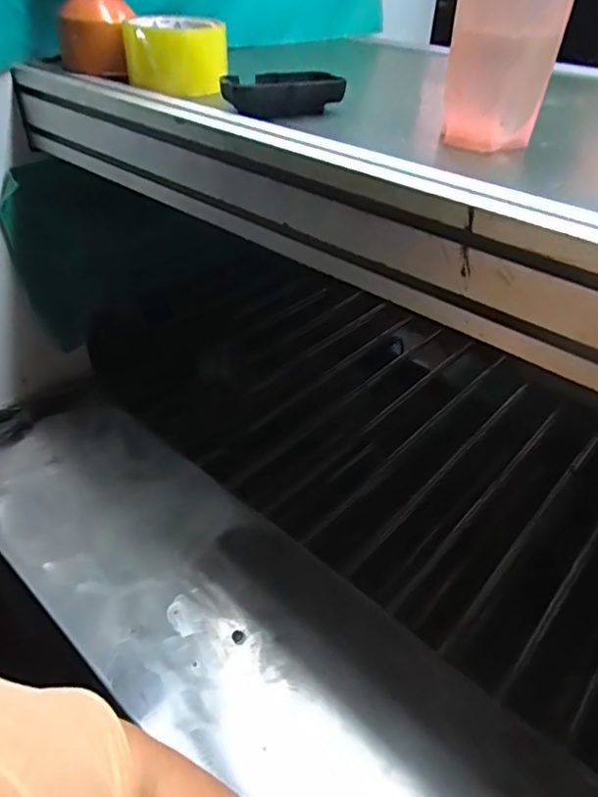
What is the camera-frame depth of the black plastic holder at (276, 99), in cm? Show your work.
Edges: (221, 95), (346, 90)
True size across the view ≈ 11.1 cm
Size in the image = √((346 - 221)² + (95 - 90)²) = 125 px
Focal length ≈ 550 px
Depth = focal length · true size / size in the image = 550 · 11.1 / 125 = 48.8 cm
